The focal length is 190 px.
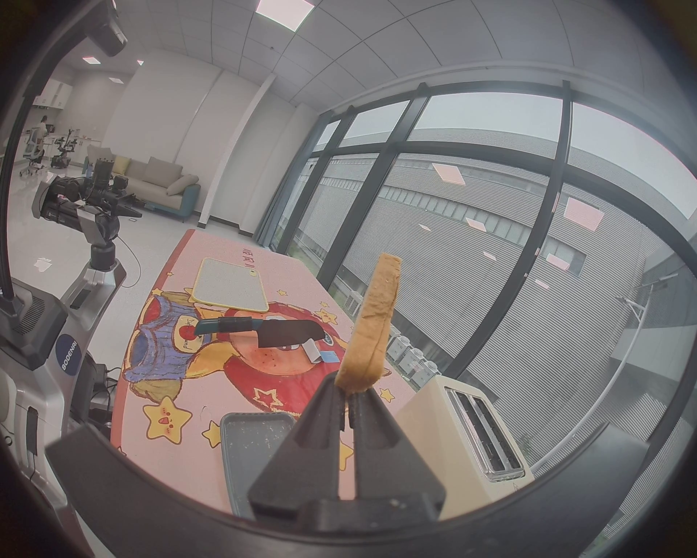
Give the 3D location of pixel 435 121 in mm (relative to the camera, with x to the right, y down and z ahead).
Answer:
(832, -1487, 1367)

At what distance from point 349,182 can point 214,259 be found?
6.388 feet

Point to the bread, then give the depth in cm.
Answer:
(372, 328), 7.7 cm

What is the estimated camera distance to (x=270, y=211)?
324.1 cm

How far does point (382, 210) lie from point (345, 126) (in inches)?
77.66

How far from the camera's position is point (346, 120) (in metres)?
2.50

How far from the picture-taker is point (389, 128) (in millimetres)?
1763

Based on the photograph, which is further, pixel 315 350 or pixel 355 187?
pixel 355 187

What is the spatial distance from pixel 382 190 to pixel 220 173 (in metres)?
2.65

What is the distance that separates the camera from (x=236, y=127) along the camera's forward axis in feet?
7.99

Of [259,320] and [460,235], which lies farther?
[460,235]

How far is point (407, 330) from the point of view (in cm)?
123.8

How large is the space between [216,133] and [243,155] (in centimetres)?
63.9

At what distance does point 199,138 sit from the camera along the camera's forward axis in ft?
7.26

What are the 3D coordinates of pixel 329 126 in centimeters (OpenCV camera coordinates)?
(-34.2, -284.2, 292.4)

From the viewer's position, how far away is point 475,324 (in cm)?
92.3

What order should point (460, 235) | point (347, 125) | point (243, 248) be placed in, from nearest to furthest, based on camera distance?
1. point (243, 248)
2. point (460, 235)
3. point (347, 125)

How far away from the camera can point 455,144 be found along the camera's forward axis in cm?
115.6
